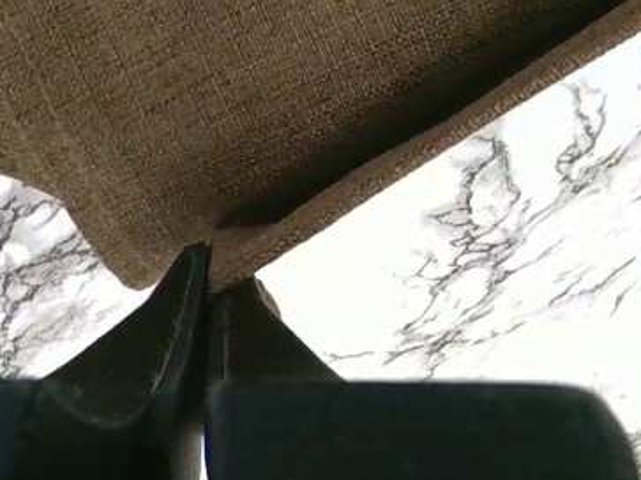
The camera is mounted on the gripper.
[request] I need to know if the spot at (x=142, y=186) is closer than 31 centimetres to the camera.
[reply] Yes.
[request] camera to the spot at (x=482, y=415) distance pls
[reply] 3.4 centimetres.
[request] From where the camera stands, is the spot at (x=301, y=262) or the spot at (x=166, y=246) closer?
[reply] The spot at (x=166, y=246).
